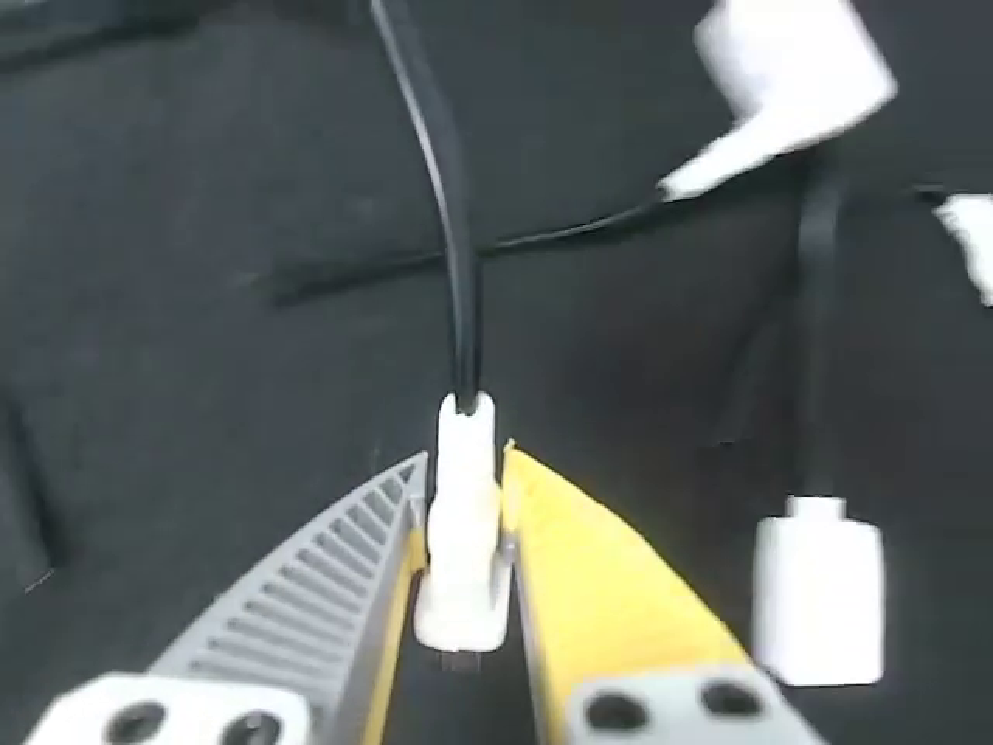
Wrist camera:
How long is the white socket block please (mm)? 56 mm
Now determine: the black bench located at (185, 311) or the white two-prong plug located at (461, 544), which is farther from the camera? the black bench
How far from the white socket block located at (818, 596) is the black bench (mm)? 206 mm
